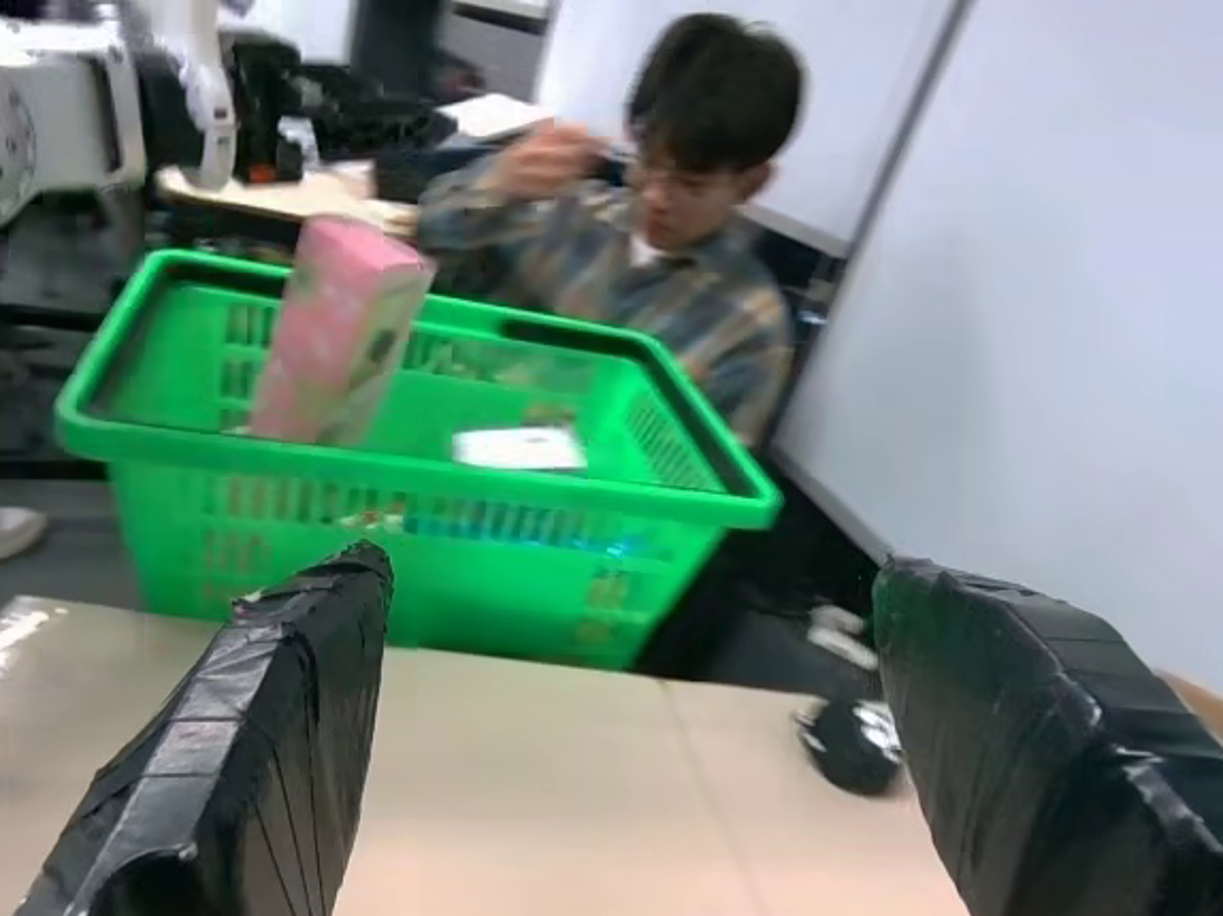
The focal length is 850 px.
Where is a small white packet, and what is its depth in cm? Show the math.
Pixel: (514, 448)
Edges: (452, 449), (582, 449)
Size in pixels = 582 - 452 = 130 px
Real size ~ 10.8 cm
Depth = focal length * real size / size in pixels = 850 * 10.8 / 130 = 70.6 cm
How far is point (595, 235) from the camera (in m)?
1.03
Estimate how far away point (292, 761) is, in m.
0.07
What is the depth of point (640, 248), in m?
1.02
